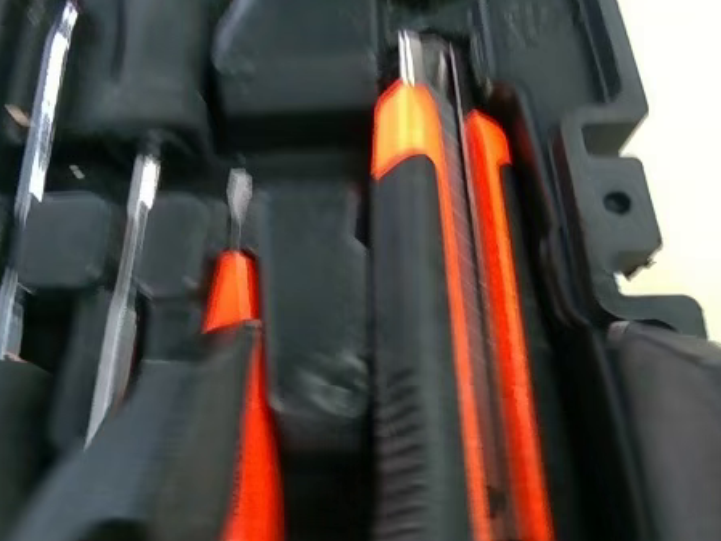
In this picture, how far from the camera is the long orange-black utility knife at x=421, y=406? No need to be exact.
It's 10cm away.

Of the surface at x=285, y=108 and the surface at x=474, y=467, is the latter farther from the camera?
No.

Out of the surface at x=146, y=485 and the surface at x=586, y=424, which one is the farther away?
Probably the surface at x=586, y=424.

